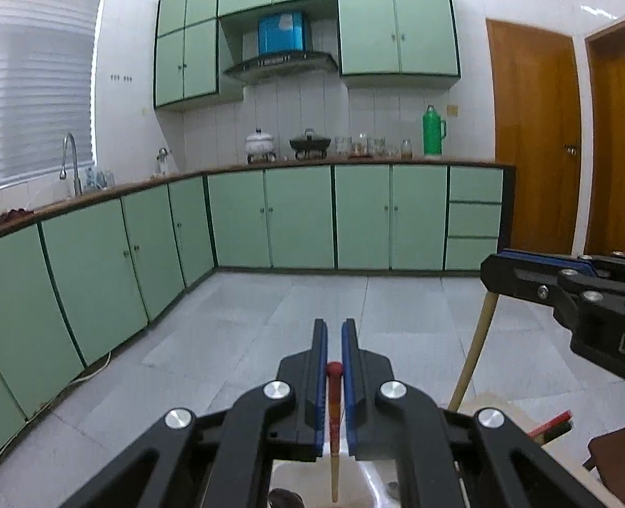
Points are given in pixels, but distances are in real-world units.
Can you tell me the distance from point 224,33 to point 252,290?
1.983 metres

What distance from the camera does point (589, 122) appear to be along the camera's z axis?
5.636ft

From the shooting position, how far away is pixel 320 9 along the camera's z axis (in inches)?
72.49

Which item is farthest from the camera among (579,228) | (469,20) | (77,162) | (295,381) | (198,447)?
(579,228)

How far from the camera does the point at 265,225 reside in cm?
218.9

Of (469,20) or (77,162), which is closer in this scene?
(77,162)

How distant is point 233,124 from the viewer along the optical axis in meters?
2.545

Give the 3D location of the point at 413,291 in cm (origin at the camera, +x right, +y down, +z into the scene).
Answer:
(61.7, 22.9, 185.9)

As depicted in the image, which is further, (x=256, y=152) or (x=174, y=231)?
(x=256, y=152)

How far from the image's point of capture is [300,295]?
1937mm

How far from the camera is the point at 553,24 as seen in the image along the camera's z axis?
1556 millimetres

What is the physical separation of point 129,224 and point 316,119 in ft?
5.402

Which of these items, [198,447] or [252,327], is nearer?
[198,447]

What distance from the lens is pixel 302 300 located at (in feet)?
6.122

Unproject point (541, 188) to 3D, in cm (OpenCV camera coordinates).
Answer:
(191.1, -55.1, 210.2)

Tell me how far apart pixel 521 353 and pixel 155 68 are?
316.2 cm

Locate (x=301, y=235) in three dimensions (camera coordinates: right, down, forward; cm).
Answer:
(-7.2, -12.4, 215.2)

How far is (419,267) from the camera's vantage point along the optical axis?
2.022 metres

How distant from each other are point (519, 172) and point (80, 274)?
2.987 meters

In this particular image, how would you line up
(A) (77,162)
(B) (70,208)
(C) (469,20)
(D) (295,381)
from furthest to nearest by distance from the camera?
1. (C) (469,20)
2. (A) (77,162)
3. (B) (70,208)
4. (D) (295,381)

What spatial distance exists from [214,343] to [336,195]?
1164 mm

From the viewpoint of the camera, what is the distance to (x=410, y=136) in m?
2.258

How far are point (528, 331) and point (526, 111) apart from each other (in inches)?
70.66
